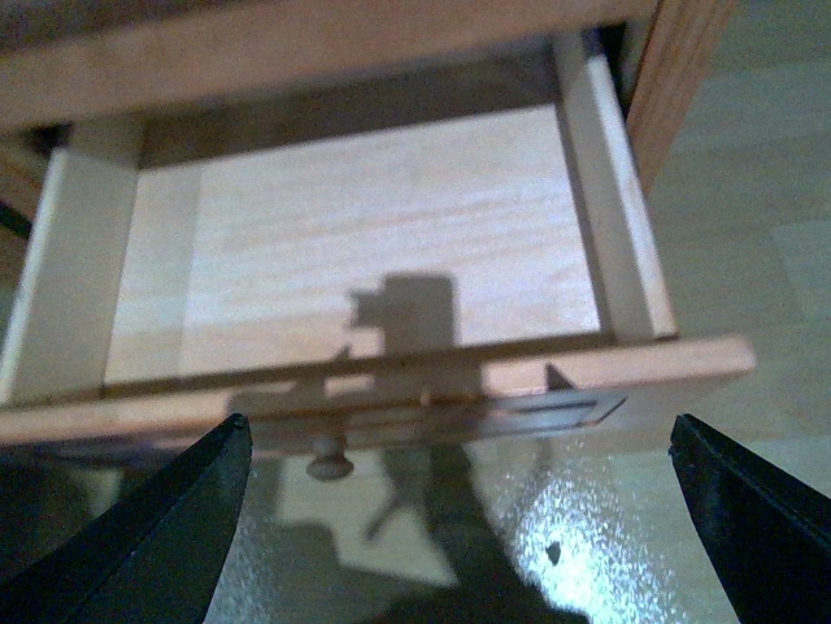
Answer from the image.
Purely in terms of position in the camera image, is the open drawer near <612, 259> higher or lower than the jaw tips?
higher
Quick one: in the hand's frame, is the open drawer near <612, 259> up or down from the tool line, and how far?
down by 4.8 centimetres
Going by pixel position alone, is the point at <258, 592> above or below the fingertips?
below
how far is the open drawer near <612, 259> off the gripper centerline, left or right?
right by 10.3 centimetres
